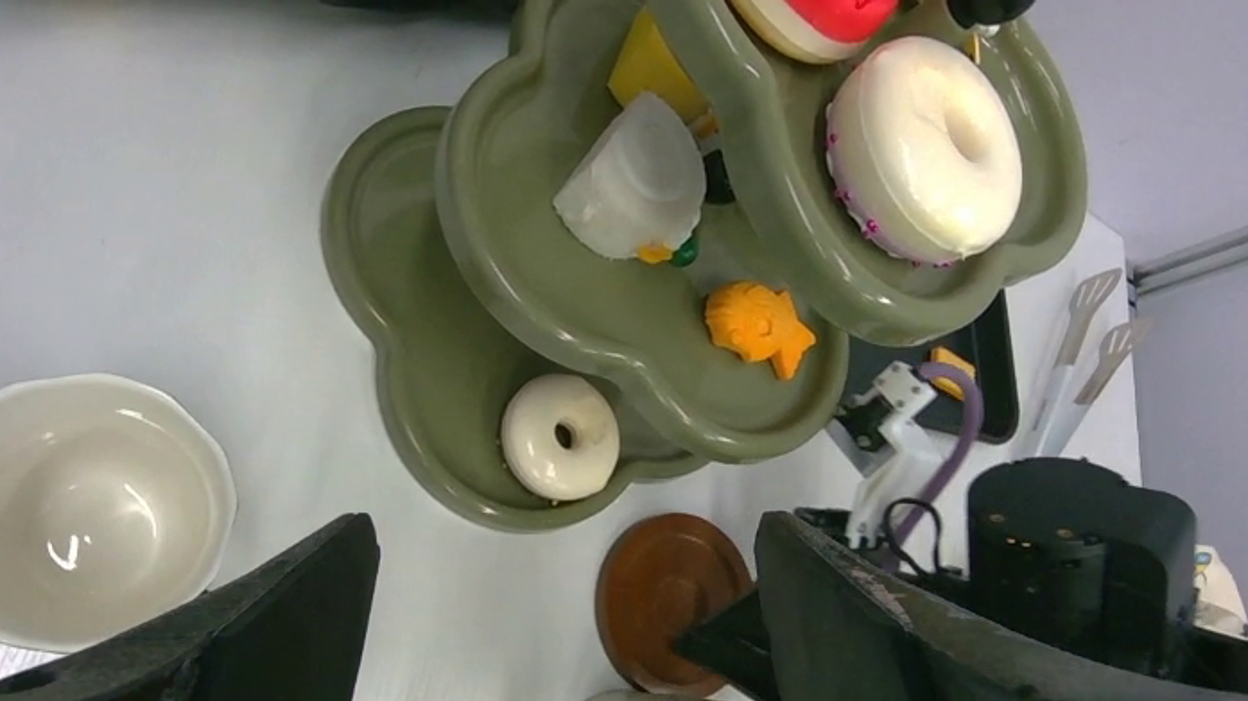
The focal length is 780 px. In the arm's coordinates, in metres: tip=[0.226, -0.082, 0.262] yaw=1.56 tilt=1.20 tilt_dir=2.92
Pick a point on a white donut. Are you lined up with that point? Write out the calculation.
White donut: pixel (560, 434)
Where the gripper would land if lowered vertically: (315, 600)
Error right in the picture ≈ 0.120 m
Error up in the picture ≈ 0.090 m
Picture right, in the arm's axes = (cos(yaw), sin(yaw)) = (cos(1.56), sin(1.56)) = (0.011, 1.000)
Picture up, in the arm's axes = (-sin(yaw), cos(yaw)) = (-1.000, 0.011)
Move = error right * picture right + error up * picture up = 0.120 * (0.011, 1.000) + 0.090 * (-1.000, 0.011) = (-0.089, 0.121) m
Target = tip + move = (0.226, -0.082) + (-0.089, 0.121) = (0.137, 0.039) m
Length of the move = sqrt((-0.089)^2 + 0.121^2) = 0.150 m
Lined up (within 0.02 m)? 0.150 >= 0.02, so no
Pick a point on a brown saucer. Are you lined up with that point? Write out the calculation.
Brown saucer: pixel (671, 572)
Where the gripper would land if lowered vertically: (315, 600)
Error right in the picture ≈ 0.203 m
Error up in the picture ≈ 0.019 m
Picture right, in the arm's axes = (cos(yaw), sin(yaw)) = (cos(1.56), sin(1.56)) = (0.011, 1.000)
Picture up, in the arm's axes = (-sin(yaw), cos(yaw)) = (-1.000, 0.011)
Move = error right * picture right + error up * picture up = 0.203 * (0.011, 1.000) + 0.019 * (-1.000, 0.011) = (-0.017, 0.203) m
Target = tip + move = (0.226, -0.082) + (-0.017, 0.203) = (0.209, 0.121) m
Length of the move = sqrt((-0.017)^2 + 0.203^2) = 0.204 m
Lined up (within 0.02 m)? 0.204 >= 0.02, so no
